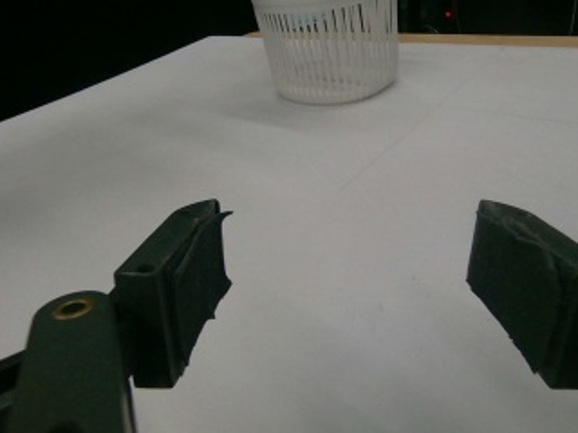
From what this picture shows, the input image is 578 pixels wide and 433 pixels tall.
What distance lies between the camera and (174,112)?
0.425 metres

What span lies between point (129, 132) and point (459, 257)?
0.347 meters

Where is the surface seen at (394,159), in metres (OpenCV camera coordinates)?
(0.072, -0.038, 0.261)

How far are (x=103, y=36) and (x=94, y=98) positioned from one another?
240mm

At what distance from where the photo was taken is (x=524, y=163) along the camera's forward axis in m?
0.226

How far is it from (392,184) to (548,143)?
10.3 cm

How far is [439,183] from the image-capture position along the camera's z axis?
0.756 ft

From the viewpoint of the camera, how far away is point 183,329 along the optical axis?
0.253 ft

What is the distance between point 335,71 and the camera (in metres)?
0.328

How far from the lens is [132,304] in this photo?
72mm

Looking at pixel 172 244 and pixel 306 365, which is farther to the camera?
pixel 306 365

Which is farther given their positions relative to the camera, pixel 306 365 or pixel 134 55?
pixel 134 55

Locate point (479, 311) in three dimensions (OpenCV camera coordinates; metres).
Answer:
(0.079, 0.039, 0.158)

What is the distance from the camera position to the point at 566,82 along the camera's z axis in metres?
0.295

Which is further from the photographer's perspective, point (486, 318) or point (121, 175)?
point (121, 175)

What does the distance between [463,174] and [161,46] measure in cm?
70.4

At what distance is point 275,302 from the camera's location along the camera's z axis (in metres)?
0.187
